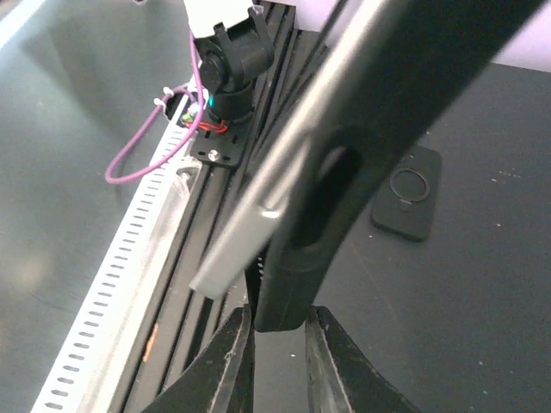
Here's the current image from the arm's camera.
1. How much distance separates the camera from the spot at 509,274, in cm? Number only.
40.9
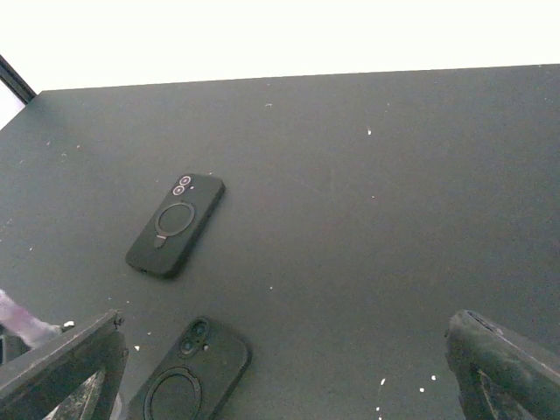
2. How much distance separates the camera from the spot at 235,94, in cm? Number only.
59.6
